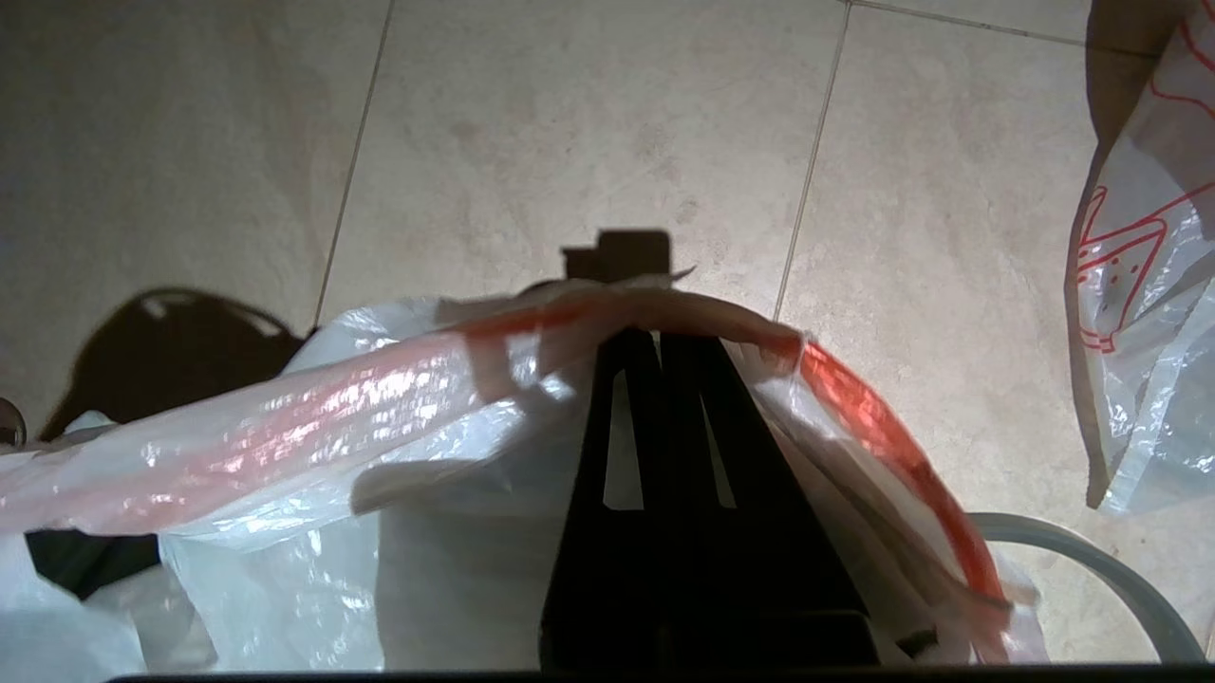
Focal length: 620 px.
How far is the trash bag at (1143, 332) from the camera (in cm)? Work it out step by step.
Actual span: about 24.6 cm
Edges: (1143, 93), (1143, 509)
Span in pixels = 509 - 93 = 416 px
Distance = focal length * actual span / span in pixels = 620 * 24.6 / 416 = 36.7 cm
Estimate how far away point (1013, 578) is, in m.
0.390
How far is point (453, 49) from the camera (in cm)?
41.5
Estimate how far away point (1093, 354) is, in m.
0.365
